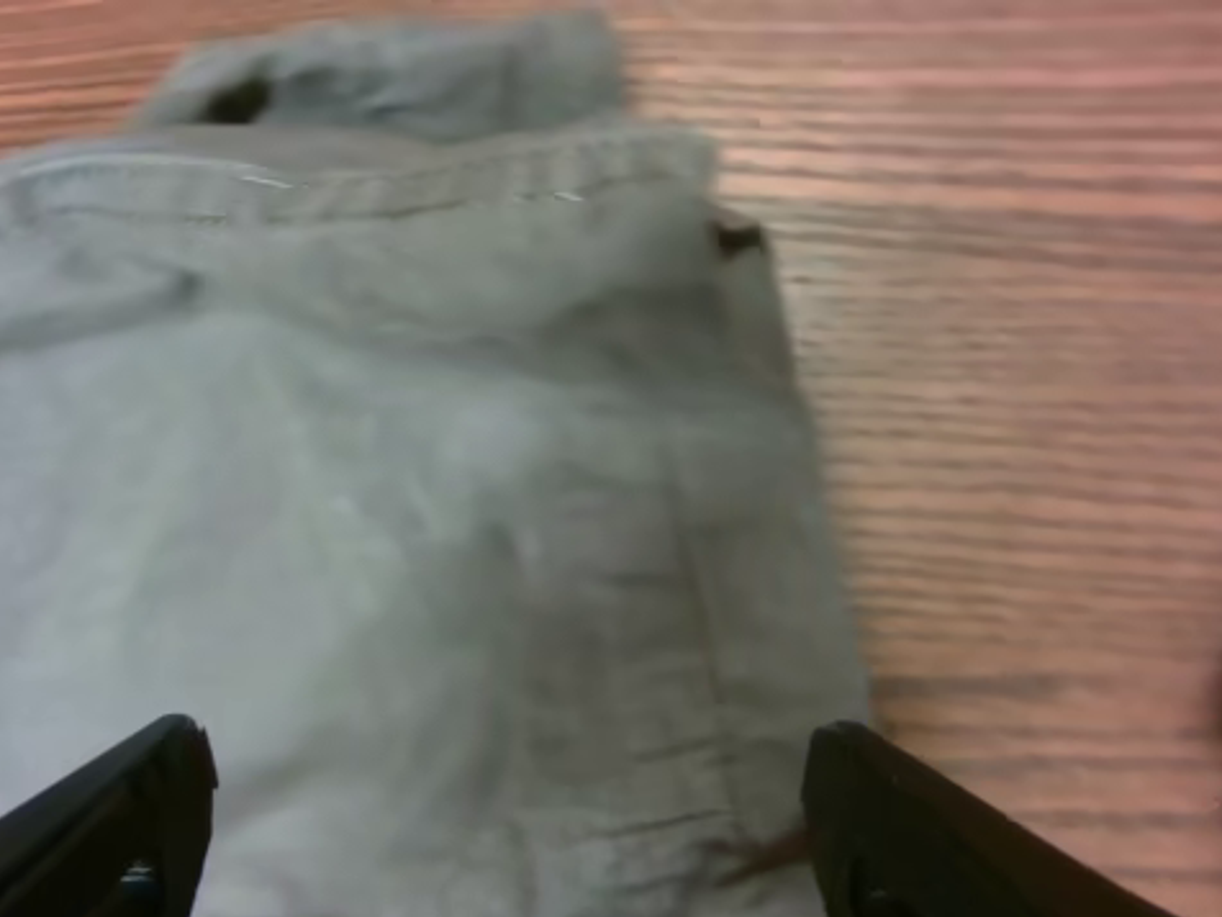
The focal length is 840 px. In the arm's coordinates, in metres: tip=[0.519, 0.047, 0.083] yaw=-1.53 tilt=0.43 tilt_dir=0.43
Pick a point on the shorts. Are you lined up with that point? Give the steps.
Shorts: at (335, 517)
Spot straight below the gripper: (574, 609)
Offset right in the image ≈ -0.055 m
Offset up in the image ≈ 0.018 m
Image right, in the arm's axes = (cos(yaw), sin(yaw)) = (cos(-1.53), sin(-1.53)) = (0.041, -0.999)
Image up, in the arm's axes = (-sin(yaw), cos(yaw)) = (0.999, 0.041)
Move = offset right × image right + offset up × image up = -0.055 × (0.041, -0.999) + 0.018 × (0.999, 0.041) = (0.016, 0.056) m
Target = tip + move = (0.519, 0.047) + (0.016, 0.056) = (0.535, 0.103) m
Distance to move = √(0.016² + 0.056²) = 0.058 m
Lined up (within 0.02 m)? 0.058 ≥ 0.02, so no
